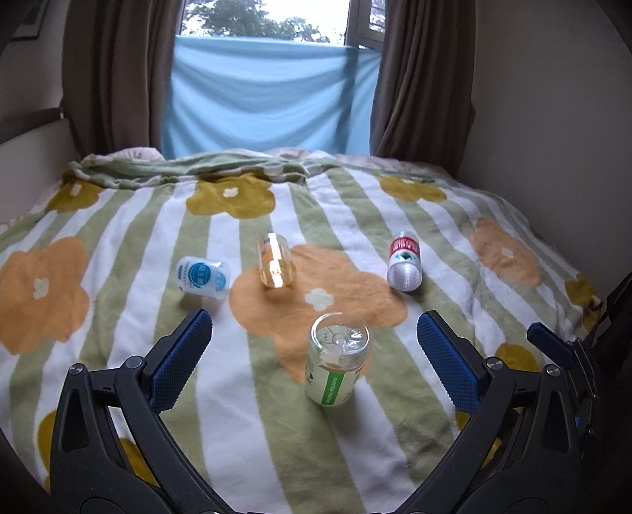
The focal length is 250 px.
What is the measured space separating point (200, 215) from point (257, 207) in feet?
0.460

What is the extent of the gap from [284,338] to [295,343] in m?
0.018

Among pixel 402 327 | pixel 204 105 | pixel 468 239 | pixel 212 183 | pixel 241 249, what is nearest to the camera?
pixel 402 327

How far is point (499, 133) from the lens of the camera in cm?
79.8

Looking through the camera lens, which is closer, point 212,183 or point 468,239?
point 468,239

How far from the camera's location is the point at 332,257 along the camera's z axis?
1.527 feet

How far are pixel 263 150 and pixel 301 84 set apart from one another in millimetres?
363

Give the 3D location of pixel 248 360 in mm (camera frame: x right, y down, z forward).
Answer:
(-87, 134, 290)

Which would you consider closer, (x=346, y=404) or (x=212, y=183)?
(x=346, y=404)

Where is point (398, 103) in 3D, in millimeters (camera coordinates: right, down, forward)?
(396, -721, 953)

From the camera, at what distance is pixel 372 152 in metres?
1.091

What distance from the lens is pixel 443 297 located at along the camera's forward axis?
401 mm

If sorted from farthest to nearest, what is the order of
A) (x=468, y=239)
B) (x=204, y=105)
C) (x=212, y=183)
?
(x=204, y=105) > (x=212, y=183) > (x=468, y=239)

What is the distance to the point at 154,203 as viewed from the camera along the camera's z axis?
0.536 meters

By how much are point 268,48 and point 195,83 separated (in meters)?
0.367

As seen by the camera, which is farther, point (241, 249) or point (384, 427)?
point (241, 249)

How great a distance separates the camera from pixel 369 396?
267mm

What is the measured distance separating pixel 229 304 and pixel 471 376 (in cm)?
34.6

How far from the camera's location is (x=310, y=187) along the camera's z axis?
69.1 centimetres

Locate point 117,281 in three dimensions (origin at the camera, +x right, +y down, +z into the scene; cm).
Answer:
(-35.8, 4.9, 33.6)

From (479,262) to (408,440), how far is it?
1.447 feet

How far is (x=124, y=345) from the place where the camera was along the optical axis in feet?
0.821

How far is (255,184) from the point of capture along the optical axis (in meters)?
0.651
